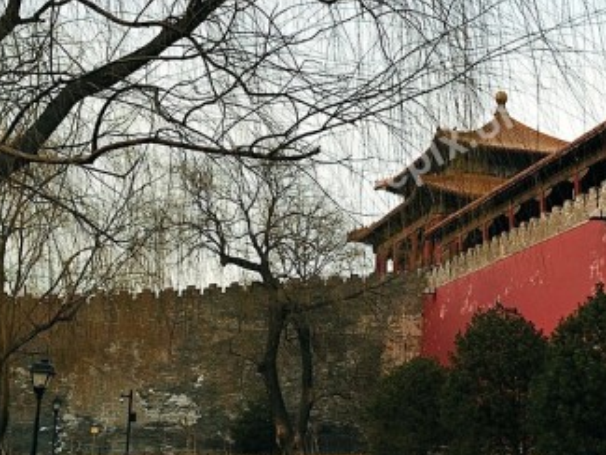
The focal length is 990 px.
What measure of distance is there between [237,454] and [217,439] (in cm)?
406

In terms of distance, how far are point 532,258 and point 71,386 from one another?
3401 centimetres

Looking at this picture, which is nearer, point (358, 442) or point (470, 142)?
point (470, 142)

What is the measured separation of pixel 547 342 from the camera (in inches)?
1102

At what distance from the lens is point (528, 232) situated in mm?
34213

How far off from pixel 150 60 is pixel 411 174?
1.43 meters

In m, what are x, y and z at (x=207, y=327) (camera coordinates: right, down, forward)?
(-5.09, 5.53, 56.95)

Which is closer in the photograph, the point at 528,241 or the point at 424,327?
the point at 528,241

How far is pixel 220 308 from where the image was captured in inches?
2239

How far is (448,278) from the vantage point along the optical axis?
43947 millimetres

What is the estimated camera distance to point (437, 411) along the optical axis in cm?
3391

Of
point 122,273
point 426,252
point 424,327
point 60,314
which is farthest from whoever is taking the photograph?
point 424,327

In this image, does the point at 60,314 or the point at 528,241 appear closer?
the point at 60,314

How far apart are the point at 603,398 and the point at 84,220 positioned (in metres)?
18.6

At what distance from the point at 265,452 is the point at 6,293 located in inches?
1161

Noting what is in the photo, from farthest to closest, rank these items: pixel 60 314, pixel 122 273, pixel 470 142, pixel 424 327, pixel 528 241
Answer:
pixel 424 327 → pixel 528 241 → pixel 60 314 → pixel 122 273 → pixel 470 142

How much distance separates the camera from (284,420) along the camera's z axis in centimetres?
4858

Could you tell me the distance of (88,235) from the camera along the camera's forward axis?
615 cm

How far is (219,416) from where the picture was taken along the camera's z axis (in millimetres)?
57898

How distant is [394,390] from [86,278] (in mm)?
26523

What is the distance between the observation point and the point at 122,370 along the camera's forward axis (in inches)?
2244

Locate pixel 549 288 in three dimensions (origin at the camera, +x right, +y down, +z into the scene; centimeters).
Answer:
(854, 213, 3380)

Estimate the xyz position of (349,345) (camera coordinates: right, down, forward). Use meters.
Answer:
(2.63, 6.51, 55.09)
